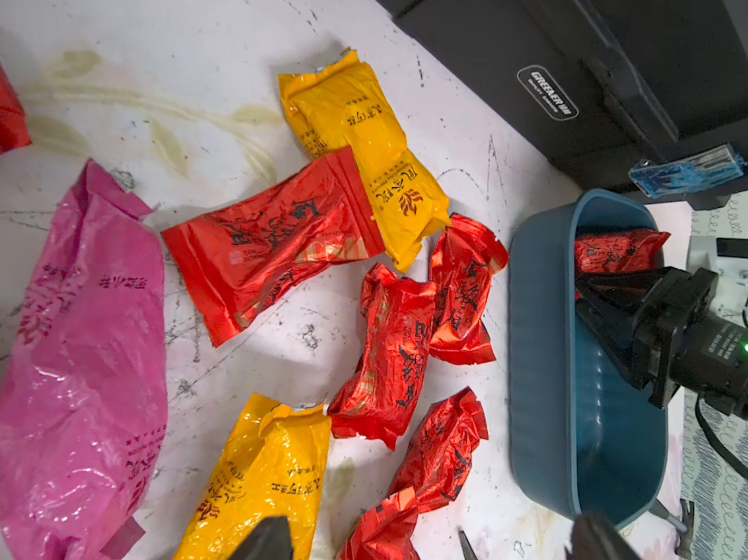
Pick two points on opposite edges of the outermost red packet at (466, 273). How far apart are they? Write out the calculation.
True size: about 9.1 cm
Edges: (455, 363), (474, 220)
Apparent size = sqrt((474 - 455)^2 + (363 - 220)^2) = 144 px
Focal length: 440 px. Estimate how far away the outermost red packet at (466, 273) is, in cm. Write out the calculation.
Distance from the camera = focal length * true size / apparent size = 440 * 9.1 / 144 = 27.8 cm
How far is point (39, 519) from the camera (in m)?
0.13
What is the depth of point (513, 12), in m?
0.26
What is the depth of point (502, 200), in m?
0.37
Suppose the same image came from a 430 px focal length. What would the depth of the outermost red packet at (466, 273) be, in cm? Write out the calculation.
Distance from the camera = focal length * true size / apparent size = 430 * 9.1 / 144 = 27.2 cm
